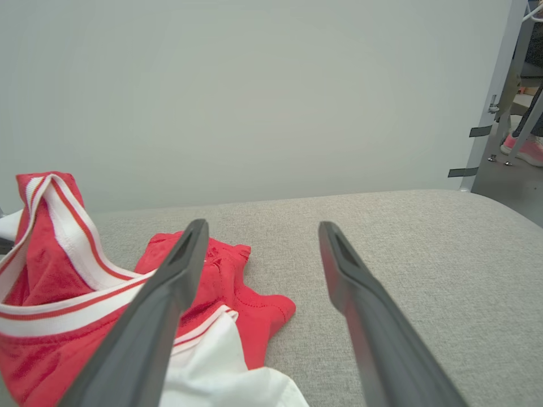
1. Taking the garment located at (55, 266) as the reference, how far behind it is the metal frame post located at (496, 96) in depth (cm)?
41.1
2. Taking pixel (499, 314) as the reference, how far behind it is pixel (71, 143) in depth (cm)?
36.7
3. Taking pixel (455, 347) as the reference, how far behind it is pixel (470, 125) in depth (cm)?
39.0
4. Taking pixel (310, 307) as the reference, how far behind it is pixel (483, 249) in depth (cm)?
6.4
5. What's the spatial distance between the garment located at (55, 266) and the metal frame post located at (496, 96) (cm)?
75.4
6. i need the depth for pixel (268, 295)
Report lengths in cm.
25.3
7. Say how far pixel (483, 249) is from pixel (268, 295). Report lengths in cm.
23.6
